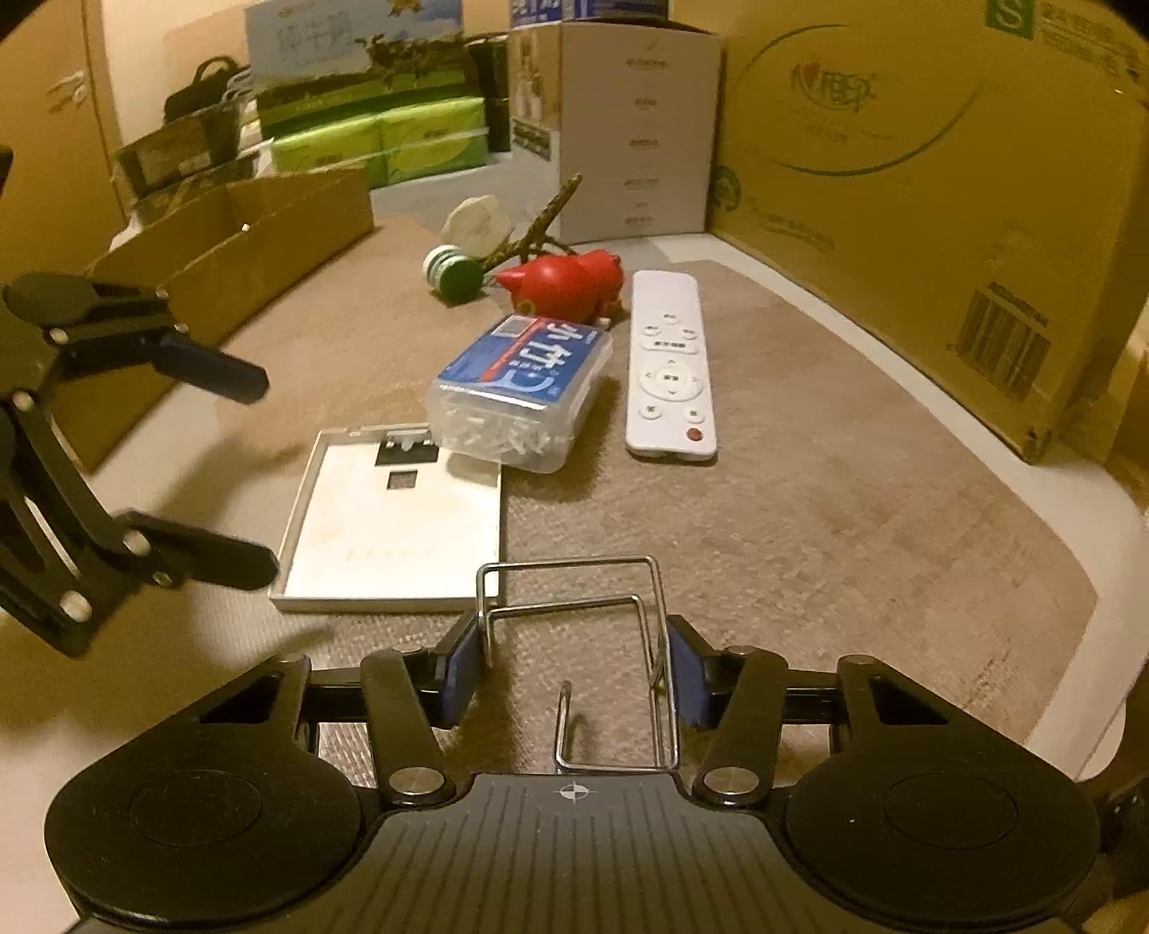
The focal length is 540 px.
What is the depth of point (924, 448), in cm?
23.1
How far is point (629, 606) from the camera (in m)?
0.18
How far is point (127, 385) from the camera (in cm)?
23.5
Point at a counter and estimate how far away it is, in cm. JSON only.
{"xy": [826, 504], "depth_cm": 20.7}
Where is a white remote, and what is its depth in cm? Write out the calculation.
Pixel: (670, 367)
Edges: (628, 365), (709, 365)
Size in the image = 709 - 628 = 81 px
Real size ~ 4.0 cm
Depth = focal length * real size / size in the image = 540 * 4.0 / 81 = 26.7 cm
